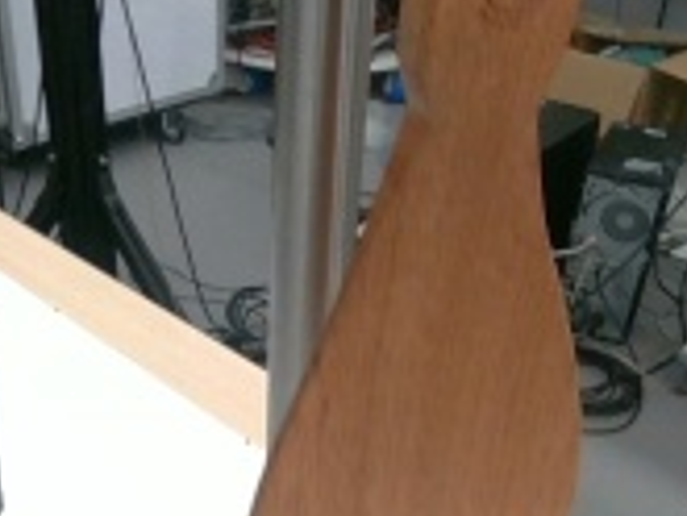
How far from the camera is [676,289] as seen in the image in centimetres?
205.1

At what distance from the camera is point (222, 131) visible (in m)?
2.80

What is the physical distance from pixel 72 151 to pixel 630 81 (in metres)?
1.49

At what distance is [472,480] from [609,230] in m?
1.65

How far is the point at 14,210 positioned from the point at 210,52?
914mm

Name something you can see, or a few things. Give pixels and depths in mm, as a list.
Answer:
- wooden spatula [443,297]: 146 mm
- stand [318,147]: 187 mm

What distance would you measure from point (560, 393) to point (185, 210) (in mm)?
2183

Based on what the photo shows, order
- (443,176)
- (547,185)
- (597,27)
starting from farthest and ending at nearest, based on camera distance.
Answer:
(597,27) > (547,185) > (443,176)

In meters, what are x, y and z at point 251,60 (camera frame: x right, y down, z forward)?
(-0.304, -0.633, 2.965)

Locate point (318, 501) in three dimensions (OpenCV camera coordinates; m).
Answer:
(-0.005, 0.043, 0.158)

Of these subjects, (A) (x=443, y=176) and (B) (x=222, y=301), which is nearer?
(A) (x=443, y=176)

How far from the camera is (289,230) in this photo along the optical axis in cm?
19.6

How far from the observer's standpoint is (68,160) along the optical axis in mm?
1560

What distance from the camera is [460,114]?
13.2cm

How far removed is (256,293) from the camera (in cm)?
192.1

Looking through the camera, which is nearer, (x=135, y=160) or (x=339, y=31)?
(x=339, y=31)

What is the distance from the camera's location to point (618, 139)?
1.88 metres

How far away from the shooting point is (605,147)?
6.052 feet
